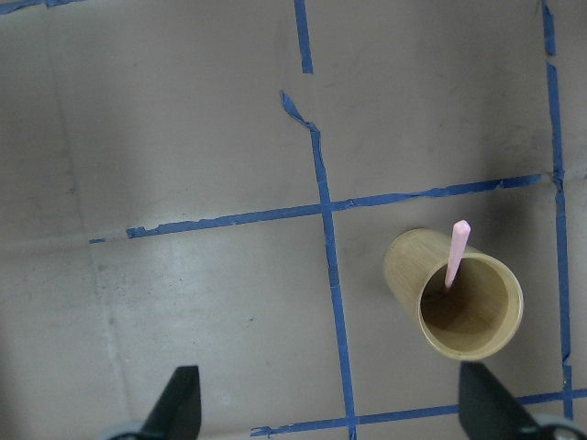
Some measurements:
The holder at (459,293) lies at roughly 41.2 cm from the camera.
Measured point to point, the holder at (459,293) and the spot at (469,419) are 29.3 cm apart.
Looking at the spot at (469,419) and the spot at (82,335), the one further back is the spot at (82,335).
The straight-line distance between the spot at (82,335) and the spot at (283,373) is 22.2 cm.
In this image, the depth of the spot at (359,395) is roughly 46.1 cm.
The spot at (478,149) lies at roughly 42.3 cm from the camera.
